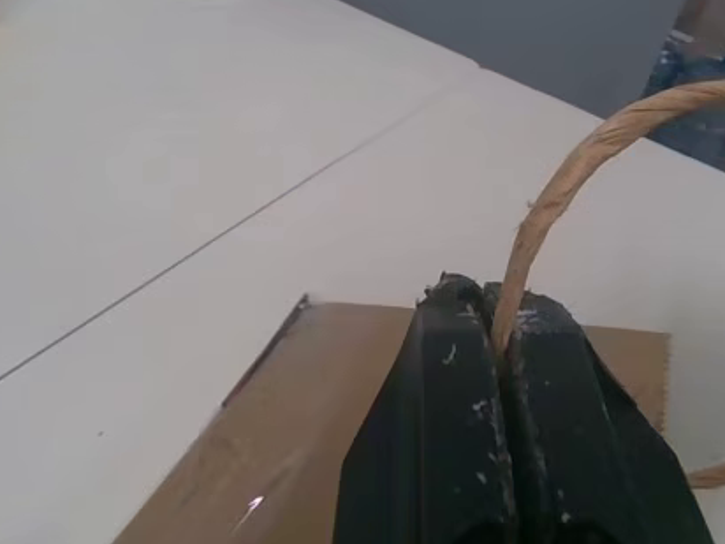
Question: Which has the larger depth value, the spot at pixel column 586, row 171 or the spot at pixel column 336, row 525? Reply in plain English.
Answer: That's the spot at pixel column 586, row 171.

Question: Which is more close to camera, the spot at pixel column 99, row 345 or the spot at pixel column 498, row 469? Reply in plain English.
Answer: I'd say the spot at pixel column 498, row 469.

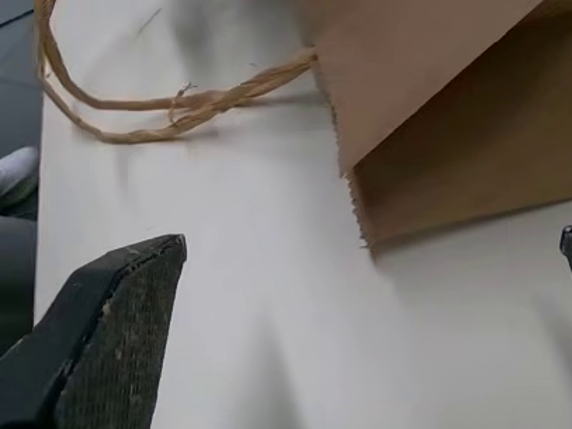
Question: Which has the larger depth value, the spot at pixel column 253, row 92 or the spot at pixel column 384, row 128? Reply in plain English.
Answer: That's the spot at pixel column 253, row 92.

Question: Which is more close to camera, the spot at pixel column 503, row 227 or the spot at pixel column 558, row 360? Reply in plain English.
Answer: I'd say the spot at pixel column 558, row 360.

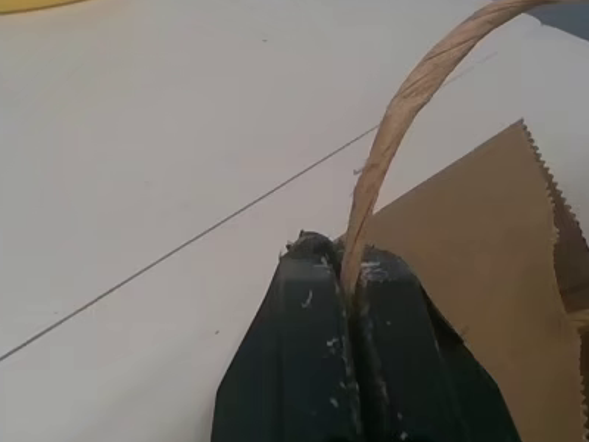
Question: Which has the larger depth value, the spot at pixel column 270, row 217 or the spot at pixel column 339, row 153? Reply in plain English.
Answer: That's the spot at pixel column 339, row 153.

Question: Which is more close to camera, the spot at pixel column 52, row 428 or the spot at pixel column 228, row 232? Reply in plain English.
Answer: I'd say the spot at pixel column 52, row 428.

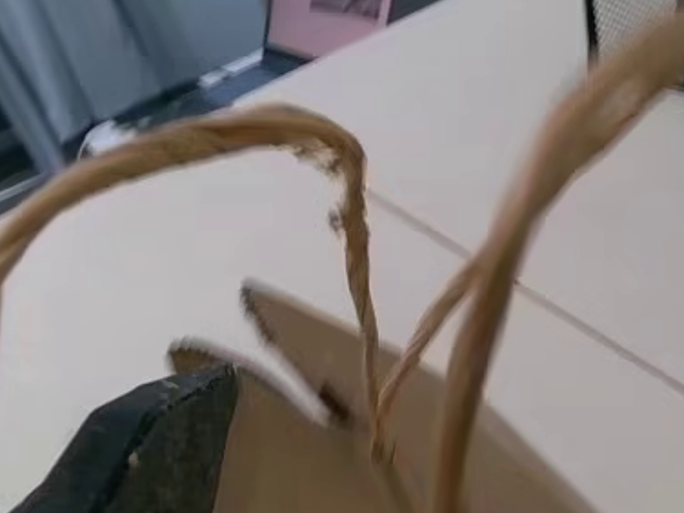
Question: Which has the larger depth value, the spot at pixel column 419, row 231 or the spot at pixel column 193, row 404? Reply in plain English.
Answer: That's the spot at pixel column 419, row 231.

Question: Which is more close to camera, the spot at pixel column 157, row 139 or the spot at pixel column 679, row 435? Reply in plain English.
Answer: I'd say the spot at pixel column 157, row 139.

